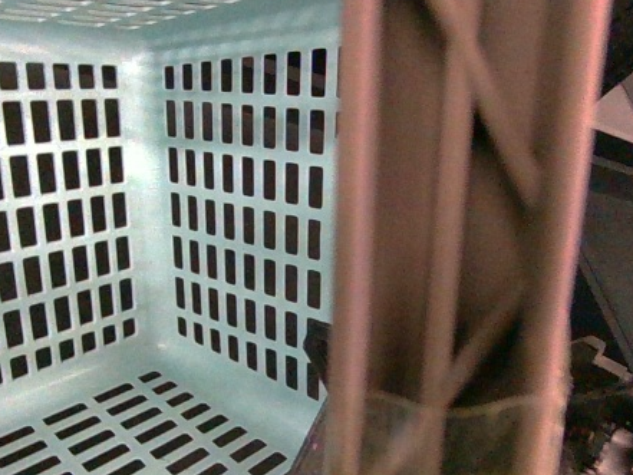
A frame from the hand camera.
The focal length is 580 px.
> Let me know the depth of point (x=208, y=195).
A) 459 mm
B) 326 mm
B) 326 mm
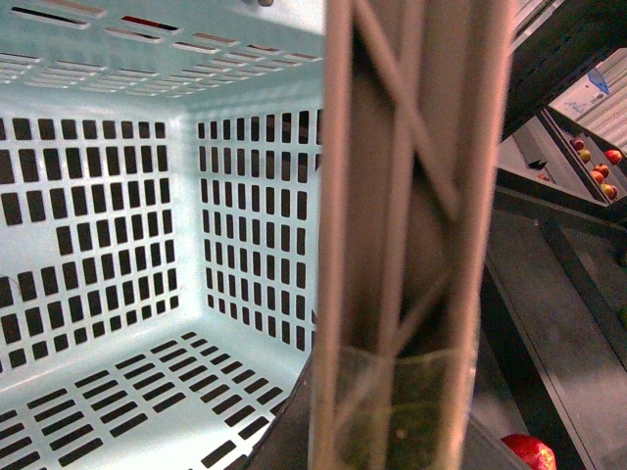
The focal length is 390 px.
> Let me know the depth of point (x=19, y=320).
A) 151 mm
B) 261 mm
B) 261 mm
